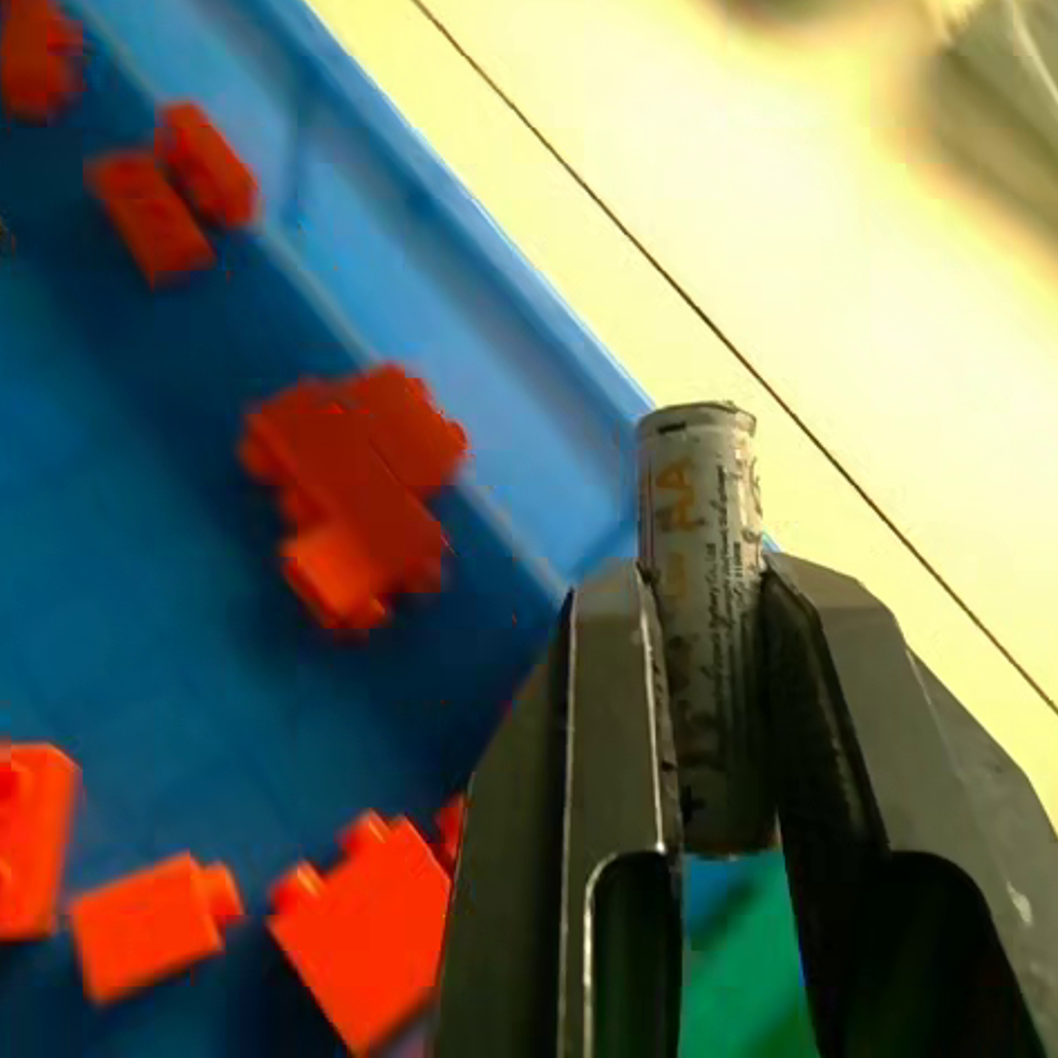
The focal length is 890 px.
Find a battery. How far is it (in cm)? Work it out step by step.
Position in the image: (698, 490)
Edge pixels: (689, 404), (730, 852)
Apparent size = sqrt((730 - 689)^2 + (852 - 404)^2) = 450 px
Real size: about 4.8 cm
Distance from the camera = focal length * real size / apparent size = 890 * 4.8 / 450 = 9.5 cm
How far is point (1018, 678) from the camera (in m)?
0.256
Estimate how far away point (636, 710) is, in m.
0.068
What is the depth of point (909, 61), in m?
0.364
